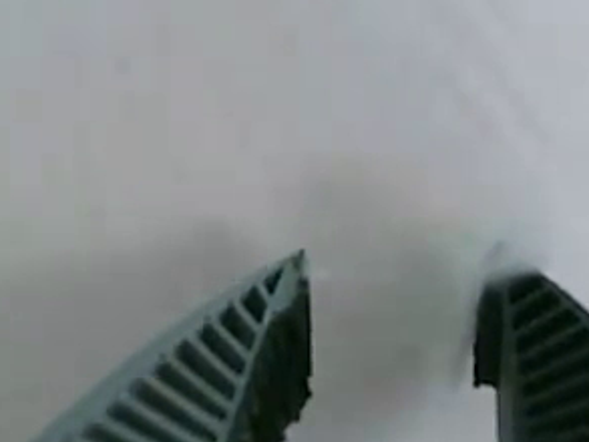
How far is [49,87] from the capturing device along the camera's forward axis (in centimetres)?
15.7

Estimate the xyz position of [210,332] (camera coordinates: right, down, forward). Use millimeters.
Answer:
(-10, 14, 117)

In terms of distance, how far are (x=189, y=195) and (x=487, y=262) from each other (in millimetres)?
52

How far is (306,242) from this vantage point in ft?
0.52

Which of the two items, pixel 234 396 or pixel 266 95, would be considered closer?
pixel 234 396

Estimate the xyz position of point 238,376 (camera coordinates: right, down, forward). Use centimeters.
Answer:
(-0.7, 1.8, 11.1)

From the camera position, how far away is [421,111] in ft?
0.50

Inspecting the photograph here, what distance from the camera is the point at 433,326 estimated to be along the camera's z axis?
0.16 m

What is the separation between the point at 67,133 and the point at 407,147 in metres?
0.06

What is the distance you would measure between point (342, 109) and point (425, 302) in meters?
0.04

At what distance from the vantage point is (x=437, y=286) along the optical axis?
0.16 metres

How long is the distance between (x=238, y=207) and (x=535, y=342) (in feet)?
0.20

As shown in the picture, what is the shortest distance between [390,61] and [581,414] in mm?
72

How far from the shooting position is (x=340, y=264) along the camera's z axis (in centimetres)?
15.7

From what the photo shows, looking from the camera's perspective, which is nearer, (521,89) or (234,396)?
(234,396)

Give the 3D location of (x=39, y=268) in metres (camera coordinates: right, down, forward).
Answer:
(-0.043, 0.008, 0.161)

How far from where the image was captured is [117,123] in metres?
0.16

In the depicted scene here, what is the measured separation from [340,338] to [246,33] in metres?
0.06

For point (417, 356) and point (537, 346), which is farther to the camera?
point (417, 356)

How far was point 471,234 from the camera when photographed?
155mm

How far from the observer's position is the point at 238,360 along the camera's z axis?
4.46 inches
